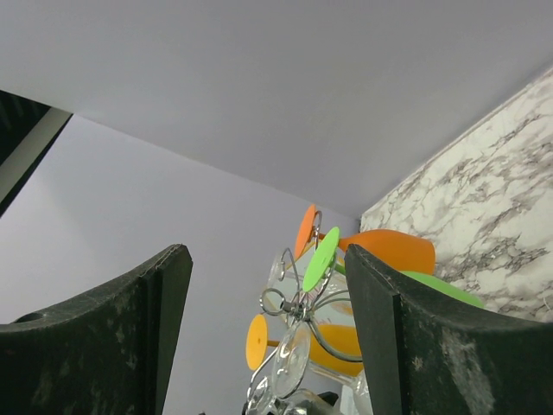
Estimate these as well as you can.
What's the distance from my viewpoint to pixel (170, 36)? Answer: 68.8 centimeters
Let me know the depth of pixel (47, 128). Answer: 263.1 centimeters
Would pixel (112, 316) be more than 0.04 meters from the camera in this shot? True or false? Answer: true
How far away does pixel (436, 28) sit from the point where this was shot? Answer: 58.1 centimeters
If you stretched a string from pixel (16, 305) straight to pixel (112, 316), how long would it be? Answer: 86.1 centimeters
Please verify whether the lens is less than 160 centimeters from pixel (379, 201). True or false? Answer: true
